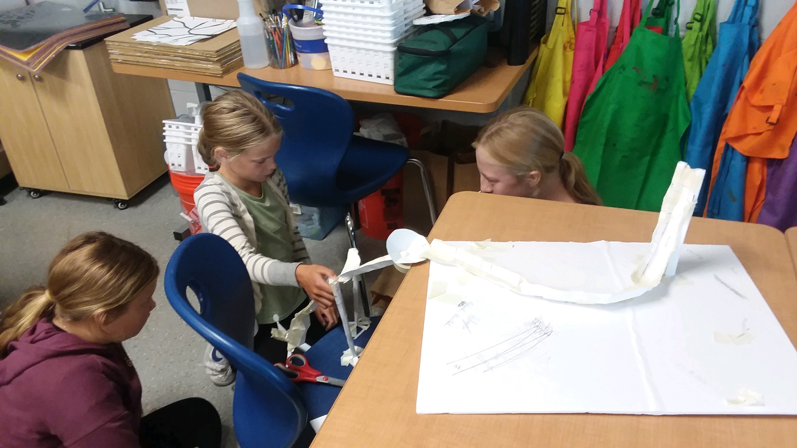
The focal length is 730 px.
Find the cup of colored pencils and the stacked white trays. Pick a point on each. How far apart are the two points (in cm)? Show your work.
Cup of colored pencils: at (280, 40), depth ≈ 211.4 cm
Stacked white trays: at (182, 147), depth ≈ 231.4 cm
Offset across the image ≈ 44.4 cm
Depth offset = 231.4 − 211.4 = 20.0 cm
Distance = √(offset across the image² + depth offset²) = √(44.4² + 20.0²) = 48.7 cm
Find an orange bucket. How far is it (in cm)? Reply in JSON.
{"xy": [382, 209], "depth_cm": 240.3}
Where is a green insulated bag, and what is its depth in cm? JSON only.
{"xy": [441, 57], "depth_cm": 184.2}
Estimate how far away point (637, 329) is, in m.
1.17
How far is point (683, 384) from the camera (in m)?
1.10
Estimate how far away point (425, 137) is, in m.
2.48
